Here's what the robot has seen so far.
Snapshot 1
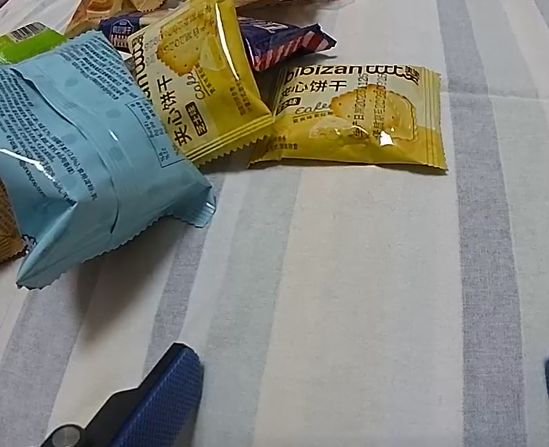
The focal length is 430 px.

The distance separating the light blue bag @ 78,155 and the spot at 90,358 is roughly 62 mm.
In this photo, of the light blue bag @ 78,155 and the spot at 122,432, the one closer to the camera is the spot at 122,432.
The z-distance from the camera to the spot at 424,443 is 89 mm.
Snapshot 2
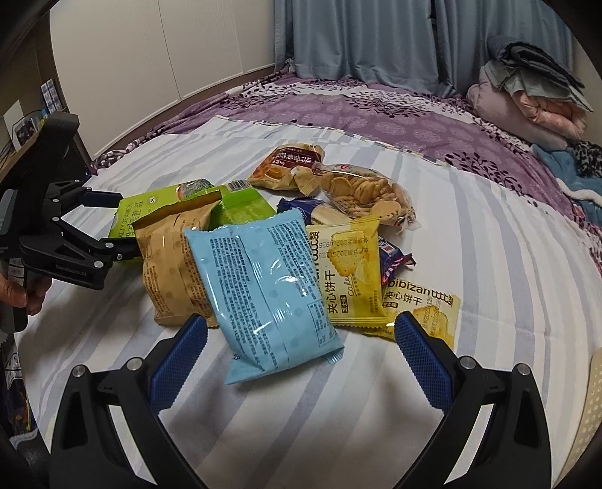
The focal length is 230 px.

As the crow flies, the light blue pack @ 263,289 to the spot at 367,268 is 67 mm.
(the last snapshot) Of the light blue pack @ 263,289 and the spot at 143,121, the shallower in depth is the light blue pack @ 263,289.
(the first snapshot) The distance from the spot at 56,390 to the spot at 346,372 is 94 mm.
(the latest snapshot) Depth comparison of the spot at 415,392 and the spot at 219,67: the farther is the spot at 219,67.
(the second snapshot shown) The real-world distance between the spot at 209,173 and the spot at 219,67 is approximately 908 mm.
